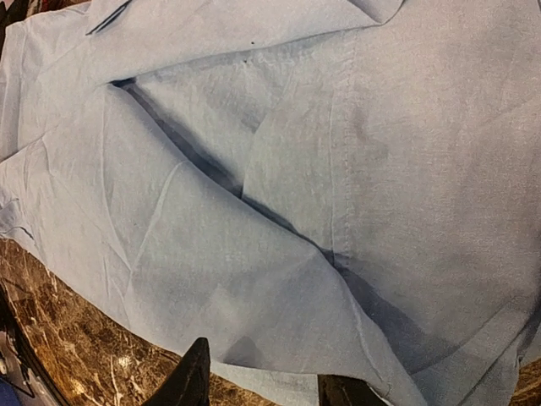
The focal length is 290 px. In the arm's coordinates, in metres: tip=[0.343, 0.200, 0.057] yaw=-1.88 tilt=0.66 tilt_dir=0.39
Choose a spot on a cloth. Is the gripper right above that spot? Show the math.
Cloth: pixel (296, 183)
Where the gripper would land: (275, 340)
Gap right in the picture ≈ 0.003 m
Gap up in the picture ≈ 0.061 m
Picture right, in the arm's axes = (cos(yaw), sin(yaw)) = (cos(-1.88), sin(-1.88)) = (-0.304, -0.953)
Picture up, in the arm's axes = (-sin(yaw), cos(yaw)) = (0.953, -0.304)
Move = gap right × picture right + gap up × picture up = 0.003 × (-0.304, -0.953) + 0.061 × (0.953, -0.304) = (0.057, -0.021) m
Target = tip + move = (0.343, 0.200) + (0.057, -0.021) = (0.400, 0.179) m
Distance to move = √(0.057² + (-0.021)²) = 0.061 m
Lined up (within 0.02 m)? 0.061 ≥ 0.02, so no
